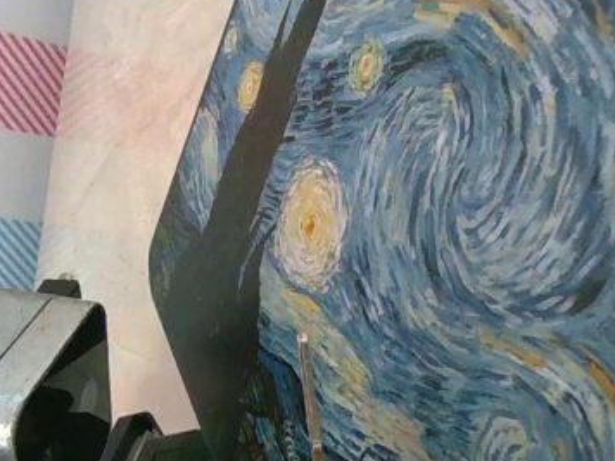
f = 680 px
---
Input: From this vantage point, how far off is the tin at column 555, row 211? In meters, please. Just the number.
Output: 0.079
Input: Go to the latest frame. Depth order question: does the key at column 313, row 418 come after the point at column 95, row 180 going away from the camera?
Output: no
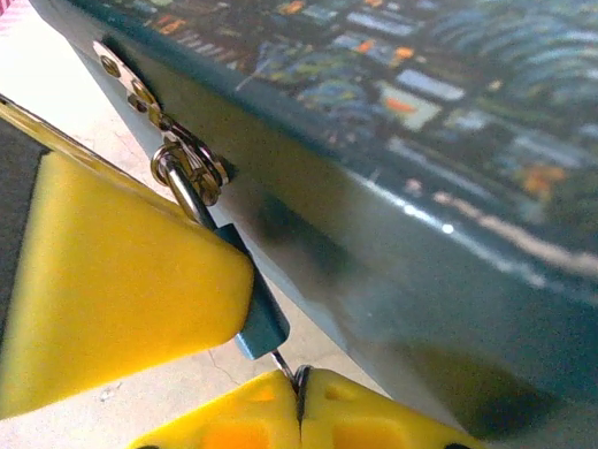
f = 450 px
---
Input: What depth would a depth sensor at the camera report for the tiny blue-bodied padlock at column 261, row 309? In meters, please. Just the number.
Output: 0.087
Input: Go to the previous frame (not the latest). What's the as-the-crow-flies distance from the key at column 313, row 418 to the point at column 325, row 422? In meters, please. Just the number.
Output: 0.004
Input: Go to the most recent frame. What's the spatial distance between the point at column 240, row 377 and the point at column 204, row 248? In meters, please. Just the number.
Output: 0.097
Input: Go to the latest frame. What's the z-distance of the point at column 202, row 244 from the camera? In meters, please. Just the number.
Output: 0.074
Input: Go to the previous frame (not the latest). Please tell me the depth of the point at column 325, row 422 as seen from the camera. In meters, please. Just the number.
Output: 0.113
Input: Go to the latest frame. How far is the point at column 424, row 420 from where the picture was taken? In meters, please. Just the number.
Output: 0.070
